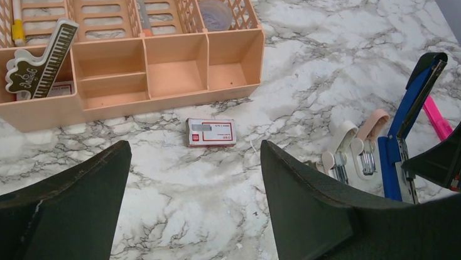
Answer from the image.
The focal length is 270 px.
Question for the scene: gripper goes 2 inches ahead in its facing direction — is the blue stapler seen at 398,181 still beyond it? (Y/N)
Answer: Y
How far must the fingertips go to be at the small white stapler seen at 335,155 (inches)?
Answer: 13.0 inches
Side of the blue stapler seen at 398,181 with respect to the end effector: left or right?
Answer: right
